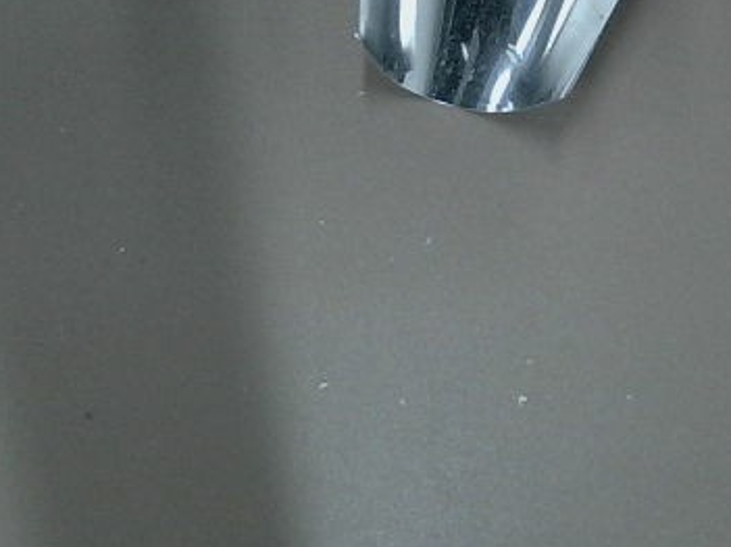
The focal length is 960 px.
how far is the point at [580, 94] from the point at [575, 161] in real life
2.2 centimetres
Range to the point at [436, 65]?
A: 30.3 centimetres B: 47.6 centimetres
A
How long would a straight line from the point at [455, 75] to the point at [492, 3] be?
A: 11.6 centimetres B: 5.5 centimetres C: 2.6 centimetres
C
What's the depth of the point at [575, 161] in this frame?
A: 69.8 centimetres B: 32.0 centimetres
B
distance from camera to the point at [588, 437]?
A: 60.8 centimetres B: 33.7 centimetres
B
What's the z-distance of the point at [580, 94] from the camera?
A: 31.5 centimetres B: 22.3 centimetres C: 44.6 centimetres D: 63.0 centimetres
A
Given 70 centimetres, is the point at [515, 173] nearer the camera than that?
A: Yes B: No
A
